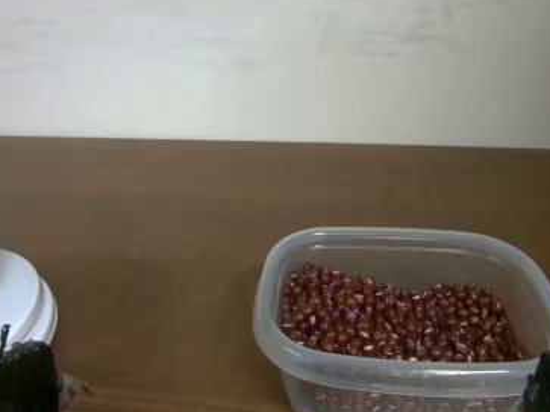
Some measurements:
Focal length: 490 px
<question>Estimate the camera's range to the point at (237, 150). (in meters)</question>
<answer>about 0.612 m</answer>
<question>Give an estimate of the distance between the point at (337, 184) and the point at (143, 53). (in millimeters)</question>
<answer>about 282 mm</answer>
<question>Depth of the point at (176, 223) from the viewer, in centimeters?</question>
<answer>about 46.8 cm</answer>
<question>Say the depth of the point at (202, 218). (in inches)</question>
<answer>about 18.7 in</answer>
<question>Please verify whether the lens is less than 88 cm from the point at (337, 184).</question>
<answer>yes</answer>
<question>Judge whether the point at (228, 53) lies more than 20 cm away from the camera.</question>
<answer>yes</answer>
